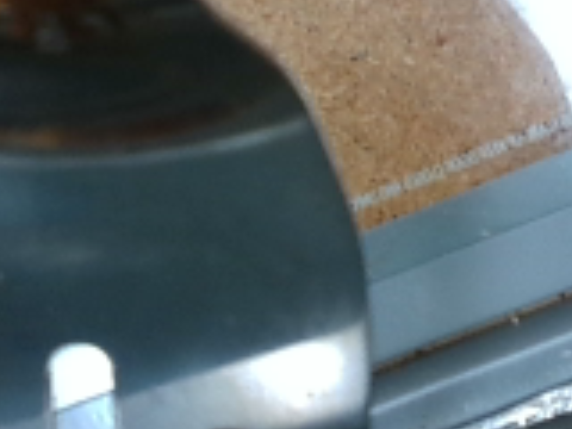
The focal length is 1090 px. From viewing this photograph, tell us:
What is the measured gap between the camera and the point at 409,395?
18.9cm

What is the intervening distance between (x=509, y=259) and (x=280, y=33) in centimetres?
9.0

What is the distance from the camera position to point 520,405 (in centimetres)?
18.4

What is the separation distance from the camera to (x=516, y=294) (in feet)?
0.644

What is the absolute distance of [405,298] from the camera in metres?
0.198

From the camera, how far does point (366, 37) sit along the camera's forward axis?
26.0 centimetres

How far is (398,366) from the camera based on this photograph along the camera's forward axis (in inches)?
7.75

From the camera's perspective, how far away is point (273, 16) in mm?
258

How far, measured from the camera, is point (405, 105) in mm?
263

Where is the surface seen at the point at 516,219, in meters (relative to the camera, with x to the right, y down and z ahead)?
(0.041, 0.001, 0.198)

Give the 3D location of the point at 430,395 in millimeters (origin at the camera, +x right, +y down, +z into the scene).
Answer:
(24, 30, 188)

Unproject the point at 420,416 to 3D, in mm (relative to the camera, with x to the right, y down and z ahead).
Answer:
(22, 34, 187)

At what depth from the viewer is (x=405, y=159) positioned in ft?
0.869
